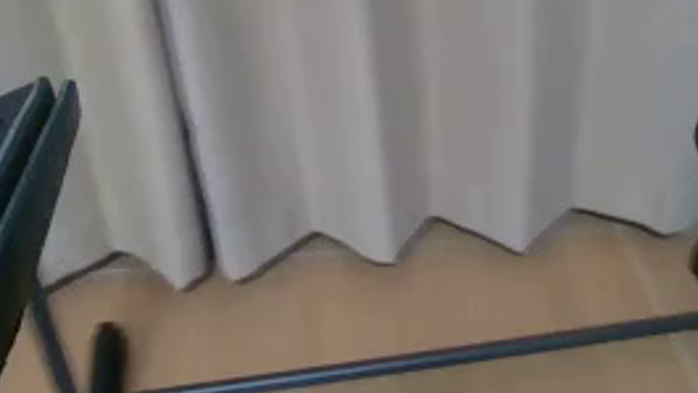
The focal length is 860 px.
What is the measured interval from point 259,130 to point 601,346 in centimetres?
46.7

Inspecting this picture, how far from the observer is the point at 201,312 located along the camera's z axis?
109.3cm

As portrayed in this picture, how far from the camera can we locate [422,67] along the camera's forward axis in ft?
3.275

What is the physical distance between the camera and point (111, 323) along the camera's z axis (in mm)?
1083

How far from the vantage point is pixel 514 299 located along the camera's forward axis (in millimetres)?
1077

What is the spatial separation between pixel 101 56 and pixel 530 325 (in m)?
0.586

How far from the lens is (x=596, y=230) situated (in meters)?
1.156

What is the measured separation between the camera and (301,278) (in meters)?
1.126

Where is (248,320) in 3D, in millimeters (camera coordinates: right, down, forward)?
(-125, 150, 1077)

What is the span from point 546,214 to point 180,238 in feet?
1.501

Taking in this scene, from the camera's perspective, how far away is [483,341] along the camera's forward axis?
1027mm

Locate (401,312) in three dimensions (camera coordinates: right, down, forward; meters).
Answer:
(0.061, 0.138, 1.073)

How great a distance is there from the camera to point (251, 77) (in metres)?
0.976

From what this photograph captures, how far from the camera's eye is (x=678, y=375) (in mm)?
978

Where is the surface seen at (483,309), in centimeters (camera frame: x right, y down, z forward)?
(16.0, 13.4, 106.9)

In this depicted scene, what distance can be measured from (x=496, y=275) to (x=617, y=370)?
0.623 feet
